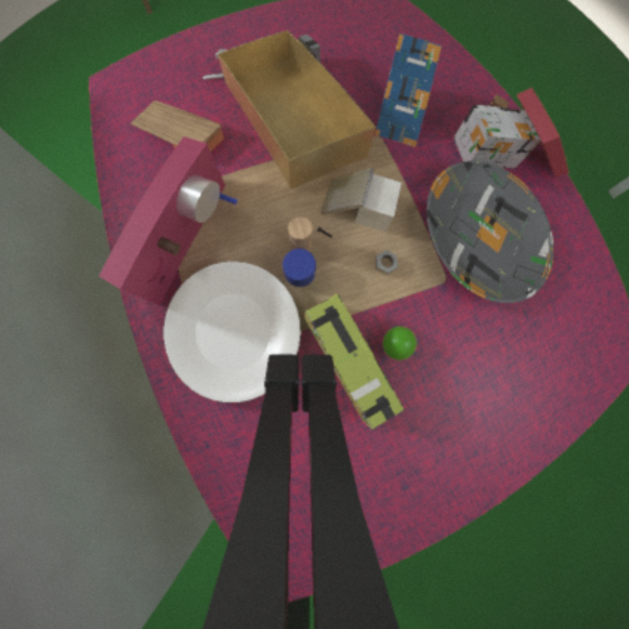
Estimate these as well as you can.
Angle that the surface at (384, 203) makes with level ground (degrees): 1
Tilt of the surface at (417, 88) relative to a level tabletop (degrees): 42
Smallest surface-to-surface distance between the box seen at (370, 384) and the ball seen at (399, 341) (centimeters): 2.1
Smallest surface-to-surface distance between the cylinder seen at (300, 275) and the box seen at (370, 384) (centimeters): 3.5
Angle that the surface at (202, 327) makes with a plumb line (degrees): 88
